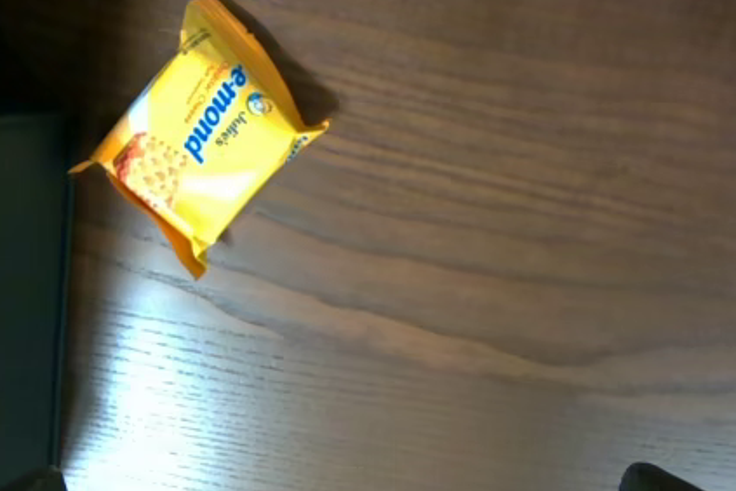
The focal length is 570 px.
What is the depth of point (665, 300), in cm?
24.0
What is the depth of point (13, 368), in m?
0.20
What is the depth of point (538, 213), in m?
0.23
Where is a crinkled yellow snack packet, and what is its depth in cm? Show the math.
Pixel: (209, 131)
Opposite edges: (139, 204), (267, 54)
Size in pixels = sqrt((267 - 139)^2 + (204 - 54)^2) = 197 px
Physical size ≈ 6.9 cm
Distance from the camera = focal length * physical size / size in pixels = 570 * 6.9 / 197 = 20.0 cm
